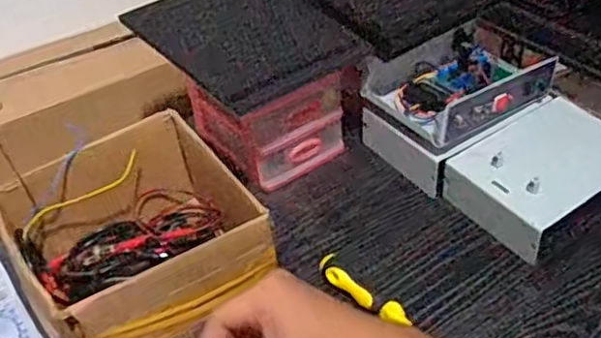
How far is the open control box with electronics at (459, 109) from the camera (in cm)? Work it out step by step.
Edges: (381, 159), (513, 38)
Real size ≈ 22.9 cm
Size in the image = √((513 - 381)² + (159 - 38)²) = 179 px
Focal length ≈ 640 px
Depth = focal length × real size / size in the image = 640 × 22.9 / 179 = 81.9 cm
